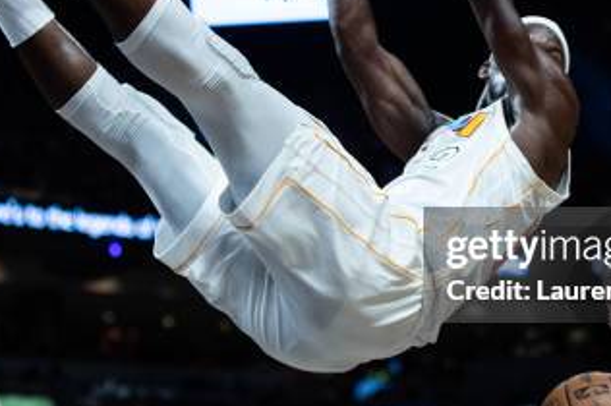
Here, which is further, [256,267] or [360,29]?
[360,29]

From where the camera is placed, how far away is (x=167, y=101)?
15410 millimetres

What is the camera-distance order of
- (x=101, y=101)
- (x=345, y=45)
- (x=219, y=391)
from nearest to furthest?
(x=101, y=101) → (x=345, y=45) → (x=219, y=391)

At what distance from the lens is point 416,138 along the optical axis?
4.84 meters

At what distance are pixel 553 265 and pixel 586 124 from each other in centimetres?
487

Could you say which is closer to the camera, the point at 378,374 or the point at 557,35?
the point at 557,35

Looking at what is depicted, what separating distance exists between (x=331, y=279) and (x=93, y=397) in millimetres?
15585

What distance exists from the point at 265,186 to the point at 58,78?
25.1 inches

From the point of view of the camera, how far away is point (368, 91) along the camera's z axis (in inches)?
194

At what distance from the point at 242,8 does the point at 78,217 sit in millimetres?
8775

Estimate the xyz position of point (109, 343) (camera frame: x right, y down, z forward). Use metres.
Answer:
(-2.95, 2.11, 23.11)

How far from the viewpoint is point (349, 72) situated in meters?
5.02

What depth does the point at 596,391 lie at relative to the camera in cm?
447

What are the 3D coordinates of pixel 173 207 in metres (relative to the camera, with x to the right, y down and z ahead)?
(-0.34, 0.01, 3.93)

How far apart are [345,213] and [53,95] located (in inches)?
31.8

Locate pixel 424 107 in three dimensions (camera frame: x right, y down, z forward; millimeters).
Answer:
(383, -308, 4902)

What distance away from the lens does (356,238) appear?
3765mm

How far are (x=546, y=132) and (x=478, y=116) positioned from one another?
0.23 meters

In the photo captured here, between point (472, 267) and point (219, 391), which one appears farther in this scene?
point (219, 391)

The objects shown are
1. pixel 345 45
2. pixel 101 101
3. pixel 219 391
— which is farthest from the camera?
pixel 219 391

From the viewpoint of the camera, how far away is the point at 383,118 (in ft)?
16.0

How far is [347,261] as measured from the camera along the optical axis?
374cm

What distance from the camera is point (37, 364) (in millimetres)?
20160
